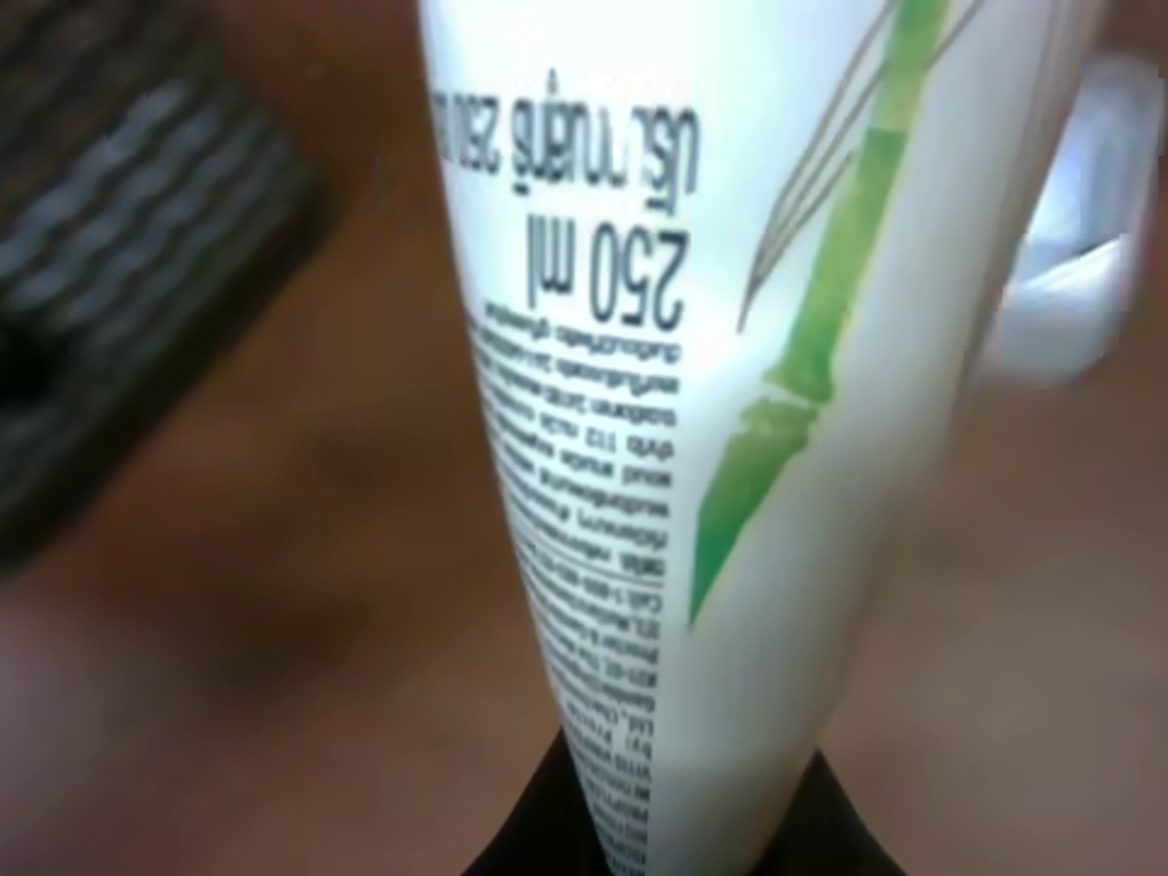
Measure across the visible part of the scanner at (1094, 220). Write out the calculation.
Real span ≈ 14.7 cm
Opposite edges: (1038, 378), (1150, 64)
Span in the image = √((1150 − 1038)² + (378 − 64)²) = 333 px
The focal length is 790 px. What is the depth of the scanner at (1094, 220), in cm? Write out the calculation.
Depth = focal length × real span / span in the image = 790 × 14.7 / 333 = 34.9 cm
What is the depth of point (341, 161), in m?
0.576
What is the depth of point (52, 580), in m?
0.480
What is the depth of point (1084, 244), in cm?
34.5
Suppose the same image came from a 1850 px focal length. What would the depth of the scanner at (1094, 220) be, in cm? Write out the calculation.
Depth = focal length × real span / span in the image = 1850 × 14.7 / 333 = 81.7 cm
